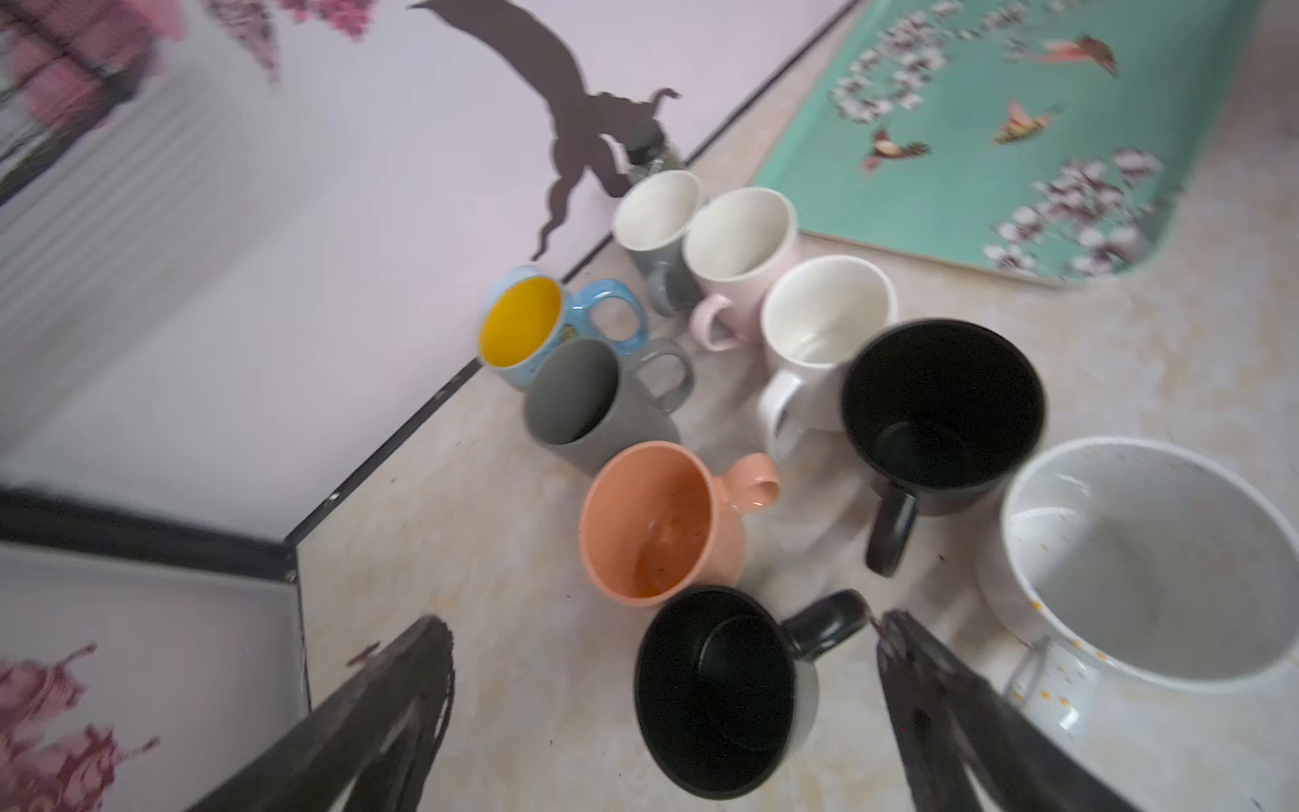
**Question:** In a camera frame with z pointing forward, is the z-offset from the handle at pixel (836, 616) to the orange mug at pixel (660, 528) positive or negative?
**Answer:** positive

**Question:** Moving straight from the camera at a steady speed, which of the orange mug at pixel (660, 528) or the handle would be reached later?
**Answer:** the orange mug

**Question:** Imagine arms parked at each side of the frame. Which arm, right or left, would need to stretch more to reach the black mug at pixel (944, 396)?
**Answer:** left

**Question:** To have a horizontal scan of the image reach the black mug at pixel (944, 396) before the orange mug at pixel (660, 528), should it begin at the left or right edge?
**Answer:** right

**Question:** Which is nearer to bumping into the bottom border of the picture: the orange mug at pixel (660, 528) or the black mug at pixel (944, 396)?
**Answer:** the orange mug

